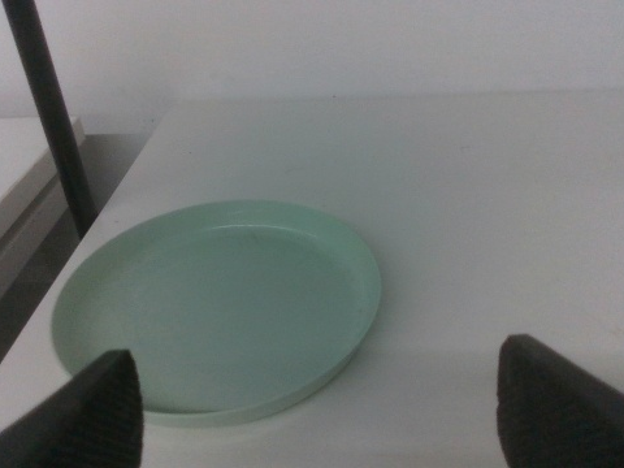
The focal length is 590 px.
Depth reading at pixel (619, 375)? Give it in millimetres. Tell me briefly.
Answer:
Around 294 mm.
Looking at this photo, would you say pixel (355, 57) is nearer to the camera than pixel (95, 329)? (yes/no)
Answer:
No.
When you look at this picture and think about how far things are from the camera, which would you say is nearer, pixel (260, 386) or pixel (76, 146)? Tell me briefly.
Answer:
Pixel (260, 386), it seems.
